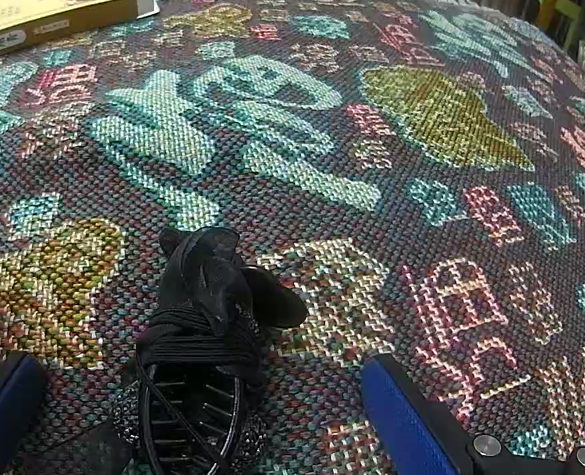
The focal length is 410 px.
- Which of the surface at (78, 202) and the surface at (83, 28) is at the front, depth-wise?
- the surface at (78, 202)
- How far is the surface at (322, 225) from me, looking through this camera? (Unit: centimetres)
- 14.9 centimeters
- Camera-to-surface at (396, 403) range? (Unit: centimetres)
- 9.2 centimeters
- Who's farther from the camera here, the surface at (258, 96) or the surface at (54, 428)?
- the surface at (258, 96)
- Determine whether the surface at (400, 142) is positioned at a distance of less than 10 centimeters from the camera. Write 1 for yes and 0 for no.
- 0
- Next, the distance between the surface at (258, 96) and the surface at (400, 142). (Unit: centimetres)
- 7.1 centimeters
